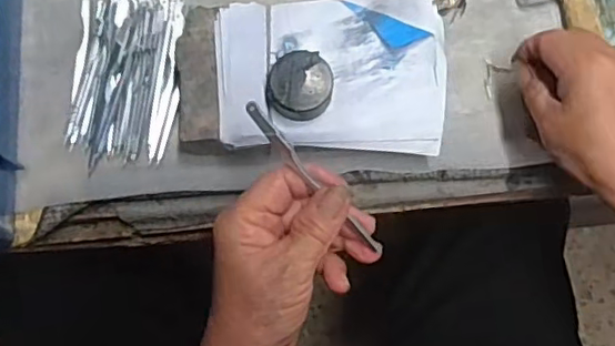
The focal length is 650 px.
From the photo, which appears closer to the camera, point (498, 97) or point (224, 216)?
point (224, 216)

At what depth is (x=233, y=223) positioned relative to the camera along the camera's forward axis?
0.329 m

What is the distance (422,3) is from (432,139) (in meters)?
0.085

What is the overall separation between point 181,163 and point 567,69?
24.4 centimetres

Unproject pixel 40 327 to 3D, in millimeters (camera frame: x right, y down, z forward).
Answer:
(-213, 123, 522)

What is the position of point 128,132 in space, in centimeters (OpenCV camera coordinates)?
(-11.9, -2.7, 43.3)

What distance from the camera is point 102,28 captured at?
1.456 ft

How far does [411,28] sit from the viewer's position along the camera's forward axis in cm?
40.7

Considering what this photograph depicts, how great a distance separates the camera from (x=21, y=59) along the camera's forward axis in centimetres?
44.9

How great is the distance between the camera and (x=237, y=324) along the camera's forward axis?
1.042 ft

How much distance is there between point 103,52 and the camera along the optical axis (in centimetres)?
44.0

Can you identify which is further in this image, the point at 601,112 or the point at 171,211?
the point at 171,211

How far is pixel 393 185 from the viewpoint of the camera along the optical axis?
436 mm

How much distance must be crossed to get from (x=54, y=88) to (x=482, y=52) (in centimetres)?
29.2

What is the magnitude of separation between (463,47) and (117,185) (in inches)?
9.96

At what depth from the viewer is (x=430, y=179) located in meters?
0.433

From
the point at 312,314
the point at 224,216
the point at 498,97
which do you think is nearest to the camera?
the point at 224,216

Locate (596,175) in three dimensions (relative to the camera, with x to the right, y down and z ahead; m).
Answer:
(0.158, 0.002, 0.357)

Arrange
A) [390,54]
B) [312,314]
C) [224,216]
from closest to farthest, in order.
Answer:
[224,216] → [390,54] → [312,314]

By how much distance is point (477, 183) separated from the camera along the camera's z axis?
43.6 cm

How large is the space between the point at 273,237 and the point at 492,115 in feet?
0.635

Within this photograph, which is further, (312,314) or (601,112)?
(312,314)

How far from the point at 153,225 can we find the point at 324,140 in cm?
13.5
